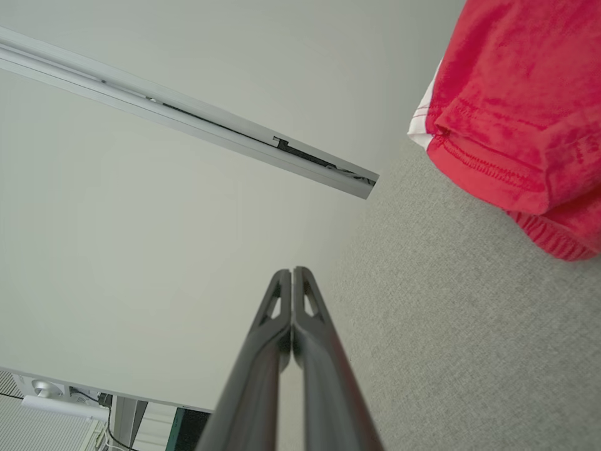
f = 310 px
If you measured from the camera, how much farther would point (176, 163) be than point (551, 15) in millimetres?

555 millimetres

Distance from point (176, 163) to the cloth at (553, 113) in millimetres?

700 millimetres

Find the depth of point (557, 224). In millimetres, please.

126 millimetres

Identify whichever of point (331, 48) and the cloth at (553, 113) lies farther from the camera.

point (331, 48)

